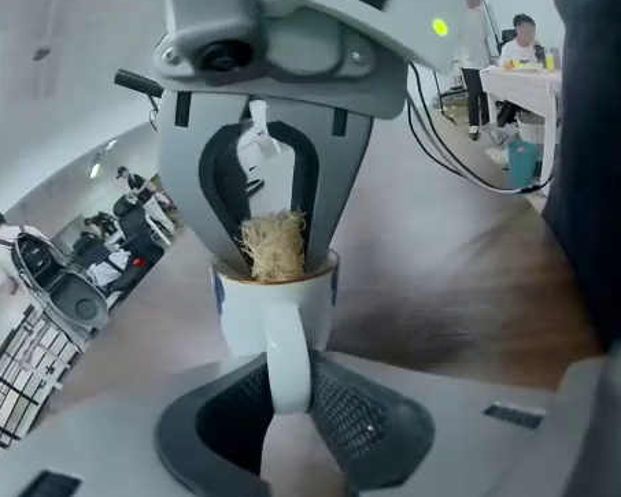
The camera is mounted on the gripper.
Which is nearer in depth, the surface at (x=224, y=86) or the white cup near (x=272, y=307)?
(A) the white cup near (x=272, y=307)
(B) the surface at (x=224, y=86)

B

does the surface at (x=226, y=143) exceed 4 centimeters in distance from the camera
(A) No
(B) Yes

B

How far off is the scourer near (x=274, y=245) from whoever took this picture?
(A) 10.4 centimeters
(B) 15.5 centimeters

A

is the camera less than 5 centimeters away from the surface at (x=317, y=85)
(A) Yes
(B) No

B

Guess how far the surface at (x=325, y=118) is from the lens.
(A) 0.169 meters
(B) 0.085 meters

B

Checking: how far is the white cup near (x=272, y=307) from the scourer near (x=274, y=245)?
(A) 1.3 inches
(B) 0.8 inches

A

